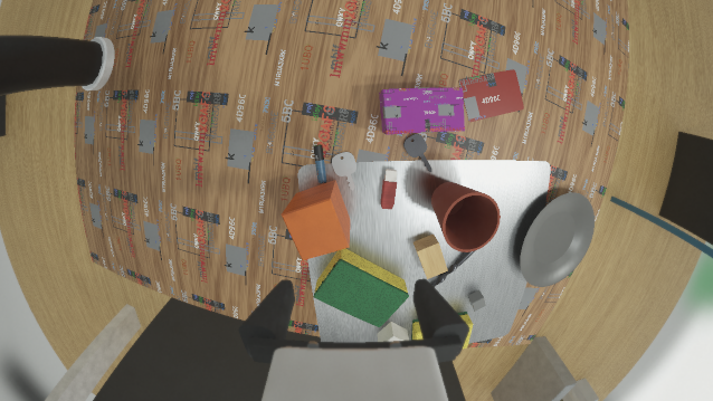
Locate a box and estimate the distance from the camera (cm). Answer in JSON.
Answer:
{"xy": [421, 110], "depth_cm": 25.5}

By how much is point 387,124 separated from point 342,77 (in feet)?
0.27

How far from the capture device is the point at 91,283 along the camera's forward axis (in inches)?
48.29

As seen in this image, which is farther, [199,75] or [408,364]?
[199,75]

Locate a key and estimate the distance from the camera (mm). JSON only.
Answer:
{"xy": [344, 166], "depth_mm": 313}

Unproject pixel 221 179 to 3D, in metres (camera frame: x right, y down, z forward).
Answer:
(-0.175, -0.028, 0.319)

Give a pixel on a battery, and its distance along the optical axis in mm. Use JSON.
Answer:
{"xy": [320, 163], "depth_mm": 304}

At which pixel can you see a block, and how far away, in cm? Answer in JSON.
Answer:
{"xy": [317, 220], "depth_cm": 25.6}

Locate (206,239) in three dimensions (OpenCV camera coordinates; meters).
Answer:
(-0.219, 0.057, 0.347)

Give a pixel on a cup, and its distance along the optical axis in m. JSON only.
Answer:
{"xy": [465, 217], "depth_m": 0.311}

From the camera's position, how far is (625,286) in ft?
4.15

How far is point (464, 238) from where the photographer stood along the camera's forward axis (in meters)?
0.28

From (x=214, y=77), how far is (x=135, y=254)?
0.34 metres

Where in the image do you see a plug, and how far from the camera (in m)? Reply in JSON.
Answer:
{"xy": [389, 189], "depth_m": 0.312}

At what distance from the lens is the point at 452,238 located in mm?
277

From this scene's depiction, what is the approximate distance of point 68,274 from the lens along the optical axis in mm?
1221

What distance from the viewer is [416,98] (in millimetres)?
252

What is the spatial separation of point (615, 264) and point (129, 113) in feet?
7.70

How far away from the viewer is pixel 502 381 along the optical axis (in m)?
1.46

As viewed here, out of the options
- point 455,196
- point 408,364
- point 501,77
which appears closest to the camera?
point 408,364

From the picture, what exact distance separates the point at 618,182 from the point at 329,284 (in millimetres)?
1684

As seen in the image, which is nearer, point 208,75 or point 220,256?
point 208,75

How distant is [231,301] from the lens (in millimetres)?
381
